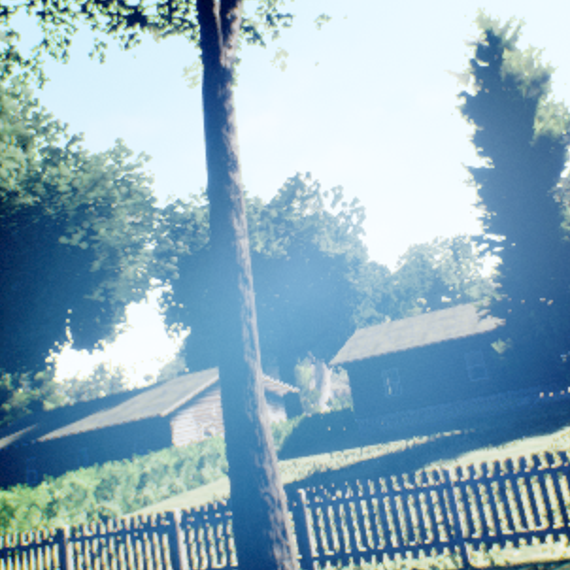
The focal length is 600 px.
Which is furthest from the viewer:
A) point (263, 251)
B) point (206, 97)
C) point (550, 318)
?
point (263, 251)

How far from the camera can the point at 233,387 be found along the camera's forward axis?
8.89 meters

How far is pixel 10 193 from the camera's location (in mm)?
30130

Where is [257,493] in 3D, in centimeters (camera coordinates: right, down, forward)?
(-32, 281, 857)

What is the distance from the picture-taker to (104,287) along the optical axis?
33394 mm

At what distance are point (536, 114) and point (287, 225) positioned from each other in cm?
2821

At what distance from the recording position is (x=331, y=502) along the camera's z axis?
397 inches

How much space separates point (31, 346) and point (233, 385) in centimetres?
2795

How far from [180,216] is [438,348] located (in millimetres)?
34182

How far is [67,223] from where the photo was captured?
32.0m

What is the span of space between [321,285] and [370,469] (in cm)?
2989

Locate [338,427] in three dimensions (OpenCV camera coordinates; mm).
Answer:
(3852, 9534, 41656)

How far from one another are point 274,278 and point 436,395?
18339 millimetres

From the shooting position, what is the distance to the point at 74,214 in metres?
28.3

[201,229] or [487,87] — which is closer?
[487,87]

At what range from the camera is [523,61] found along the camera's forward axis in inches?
1203

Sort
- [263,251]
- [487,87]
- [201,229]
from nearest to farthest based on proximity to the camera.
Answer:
[487,87]
[263,251]
[201,229]

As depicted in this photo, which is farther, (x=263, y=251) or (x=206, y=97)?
(x=263, y=251)

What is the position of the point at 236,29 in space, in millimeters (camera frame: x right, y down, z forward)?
(-832, -4633, 10731)

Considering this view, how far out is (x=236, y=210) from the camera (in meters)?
9.55

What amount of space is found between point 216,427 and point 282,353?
20809mm

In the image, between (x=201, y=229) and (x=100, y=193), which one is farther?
(x=201, y=229)

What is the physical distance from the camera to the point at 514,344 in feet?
97.5
